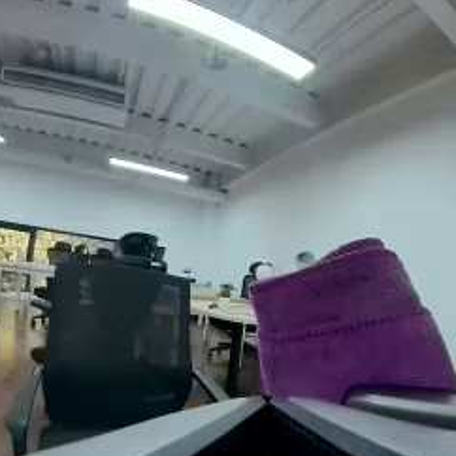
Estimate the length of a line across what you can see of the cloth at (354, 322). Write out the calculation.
True size ≈ 8.0 cm
Edges: (259, 334), (429, 313)
Size in the image = √((429 − 259)² + (334 − 313)²) = 171 px
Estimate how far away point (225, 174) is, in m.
5.16
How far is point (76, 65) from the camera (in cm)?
239.8
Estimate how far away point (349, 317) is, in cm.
12.0
